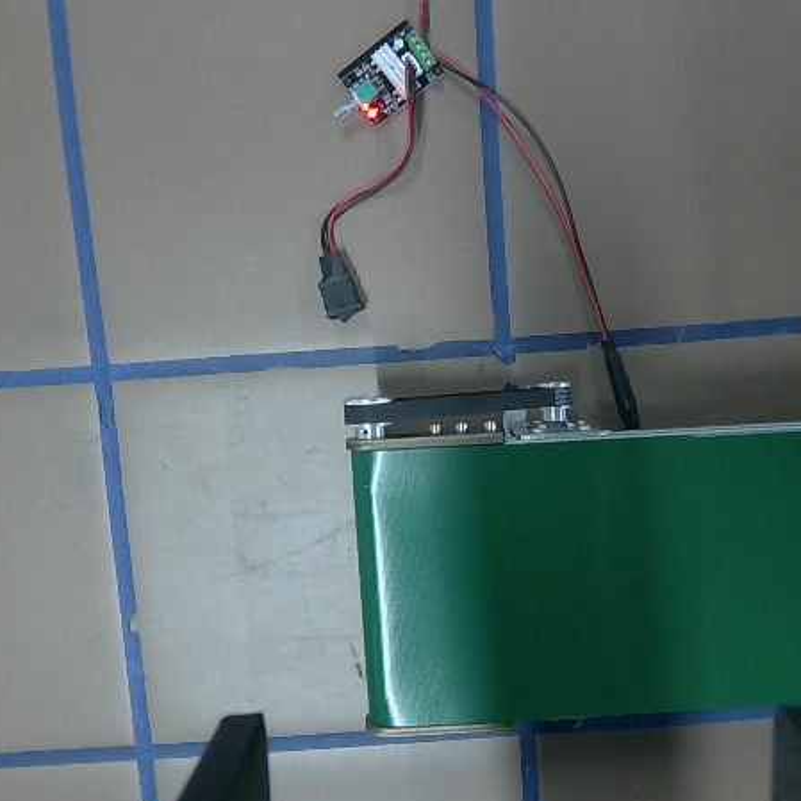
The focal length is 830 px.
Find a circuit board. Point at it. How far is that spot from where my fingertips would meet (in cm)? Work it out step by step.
Where the fingertips would meet: at (513, 728), depth ≈ 16.0 cm
Circuit board: at (375, 75), depth ≈ 46.6 cm
Ahead = object depth - fingertip depth = 46.6 - 16.0 = 30.6 cm
Right of the fingertips ≈ -5.4 cm
Down from the fingertips ≈ -25.8 cm
Straight-line distance = √(ahead² + right² + down²) = √(30.6² + (-5.4)² + (-25.8)²) = 40.4 cm
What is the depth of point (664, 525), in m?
0.428
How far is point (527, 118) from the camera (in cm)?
47.5
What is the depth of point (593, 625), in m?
0.433
